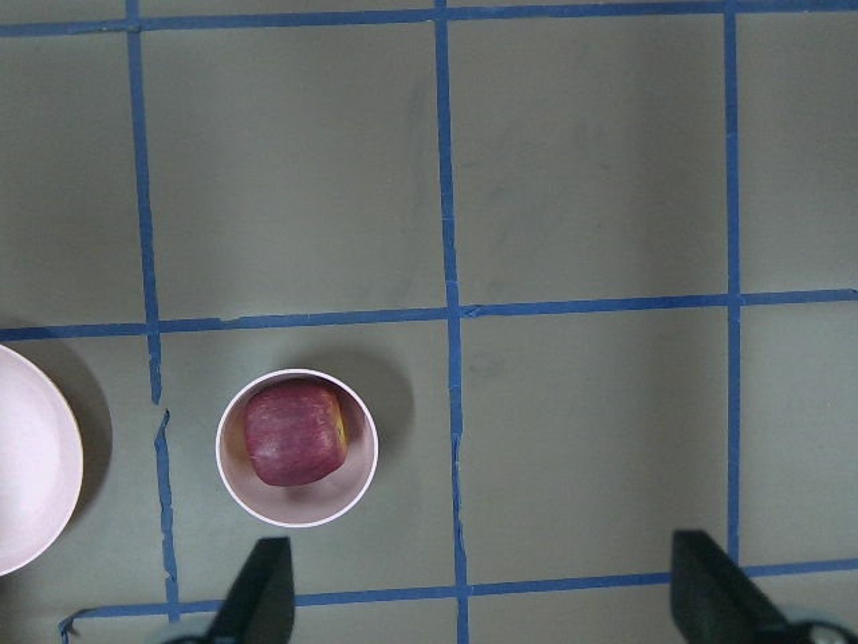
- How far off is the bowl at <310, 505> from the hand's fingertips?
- around 34.9 cm
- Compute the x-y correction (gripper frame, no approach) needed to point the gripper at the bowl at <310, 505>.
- 10.9 cm left, 11.5 cm down
